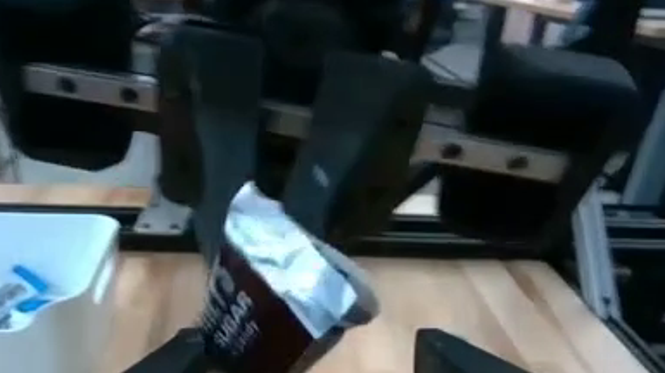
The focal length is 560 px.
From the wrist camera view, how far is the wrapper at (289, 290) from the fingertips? 2.1 cm
